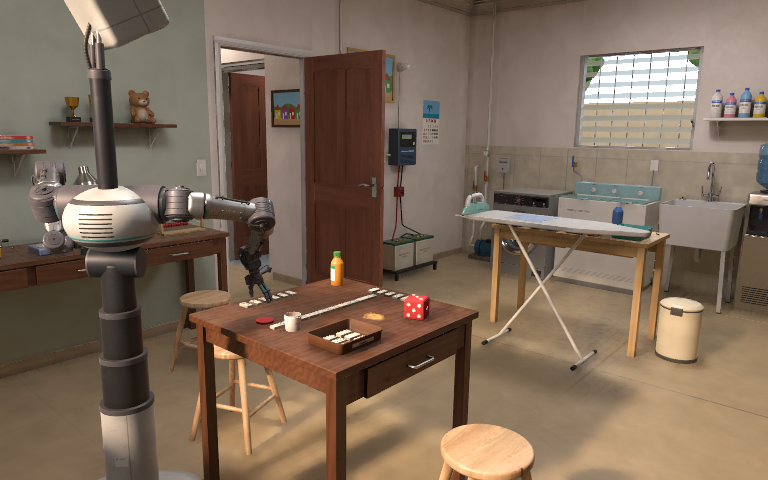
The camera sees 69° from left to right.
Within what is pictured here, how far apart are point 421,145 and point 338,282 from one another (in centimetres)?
370.8

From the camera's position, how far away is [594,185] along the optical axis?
18.202ft

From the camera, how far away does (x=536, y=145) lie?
603.4 centimetres

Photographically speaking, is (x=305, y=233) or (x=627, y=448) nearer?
(x=627, y=448)

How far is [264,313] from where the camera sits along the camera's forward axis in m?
2.120

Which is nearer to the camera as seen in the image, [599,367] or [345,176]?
[599,367]

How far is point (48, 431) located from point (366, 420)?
151.1 cm

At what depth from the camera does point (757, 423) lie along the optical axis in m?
2.844

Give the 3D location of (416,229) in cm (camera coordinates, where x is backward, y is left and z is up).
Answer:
(-609.3, -35.2, 11.4)

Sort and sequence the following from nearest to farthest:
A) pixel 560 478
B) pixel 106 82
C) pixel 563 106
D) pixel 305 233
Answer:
pixel 106 82 → pixel 560 478 → pixel 305 233 → pixel 563 106

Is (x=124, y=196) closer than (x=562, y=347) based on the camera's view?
Yes

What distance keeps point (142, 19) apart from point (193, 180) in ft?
8.537

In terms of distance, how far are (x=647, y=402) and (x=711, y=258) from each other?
8.680 ft

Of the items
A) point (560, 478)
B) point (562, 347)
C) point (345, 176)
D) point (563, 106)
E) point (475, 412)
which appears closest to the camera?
point (560, 478)

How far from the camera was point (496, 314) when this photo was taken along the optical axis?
430.9cm

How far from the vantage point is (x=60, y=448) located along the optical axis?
2.531 metres

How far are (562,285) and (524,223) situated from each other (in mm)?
2131

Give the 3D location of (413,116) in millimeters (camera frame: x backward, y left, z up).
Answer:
(-5796, -304, 1271)

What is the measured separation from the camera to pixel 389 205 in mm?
5691

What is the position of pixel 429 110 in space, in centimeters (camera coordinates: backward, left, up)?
(-598.7, -48.4, 137.7)

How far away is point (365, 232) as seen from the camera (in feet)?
14.618

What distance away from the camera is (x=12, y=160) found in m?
3.127

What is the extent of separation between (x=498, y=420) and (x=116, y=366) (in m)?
1.891
